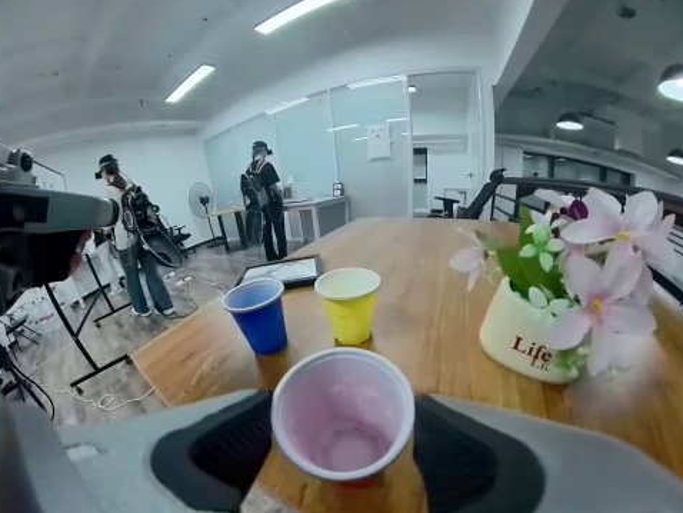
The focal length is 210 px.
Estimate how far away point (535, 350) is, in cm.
15.7
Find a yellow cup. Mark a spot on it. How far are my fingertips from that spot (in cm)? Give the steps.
Where the fingertips would meet: pixel (325, 388), depth ≈ 10.7 cm
Yellow cup: pixel (349, 303), depth ≈ 21.8 cm
Forward = object depth - fingertip depth = 21.8 - 10.7 = 11.1 cm
Right of the fingertips ≈ 1.8 cm
Down from the fingertips ≈ -3.6 cm
Straight-line distance = √(forward² + right² + down²) = √(11.1² + 1.8² + (-3.6)²) = 11.8 cm
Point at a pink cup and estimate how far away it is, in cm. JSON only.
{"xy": [343, 413], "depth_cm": 11.7}
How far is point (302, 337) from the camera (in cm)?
28.5
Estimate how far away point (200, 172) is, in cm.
416.2
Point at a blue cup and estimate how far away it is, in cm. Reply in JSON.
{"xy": [257, 316], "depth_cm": 22.5}
